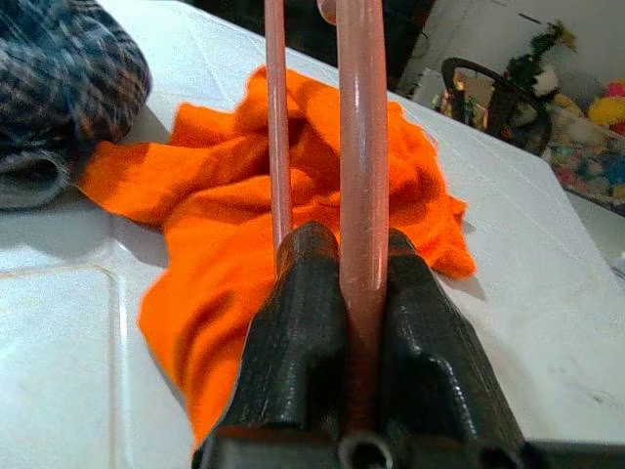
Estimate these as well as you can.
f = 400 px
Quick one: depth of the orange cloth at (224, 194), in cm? Looks like 19.1 centimetres.
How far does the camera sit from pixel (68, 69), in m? That's 0.210 metres.
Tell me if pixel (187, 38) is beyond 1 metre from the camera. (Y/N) N
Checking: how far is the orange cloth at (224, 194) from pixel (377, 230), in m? Just about 0.137 metres.
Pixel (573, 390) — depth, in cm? Pixel (573, 390) sits about 25.0 centimetres away.
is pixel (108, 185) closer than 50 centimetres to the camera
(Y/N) Y
